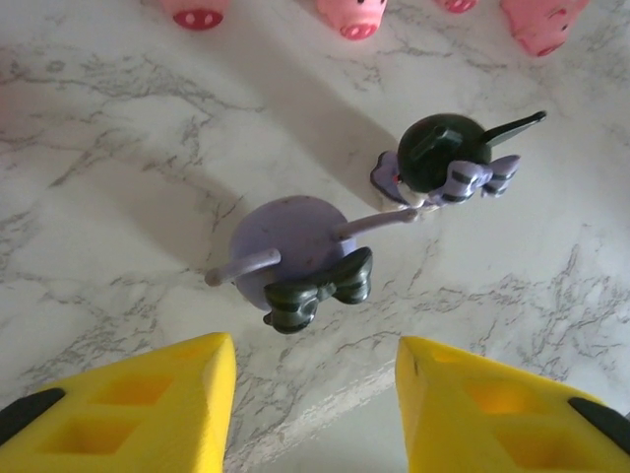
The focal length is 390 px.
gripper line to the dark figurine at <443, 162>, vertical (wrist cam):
up 3.0cm
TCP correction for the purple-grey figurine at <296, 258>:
left 0.6cm, up 1.9cm
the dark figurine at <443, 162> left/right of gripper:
right
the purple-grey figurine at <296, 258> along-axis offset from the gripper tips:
1.4cm
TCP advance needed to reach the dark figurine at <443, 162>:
5.9cm
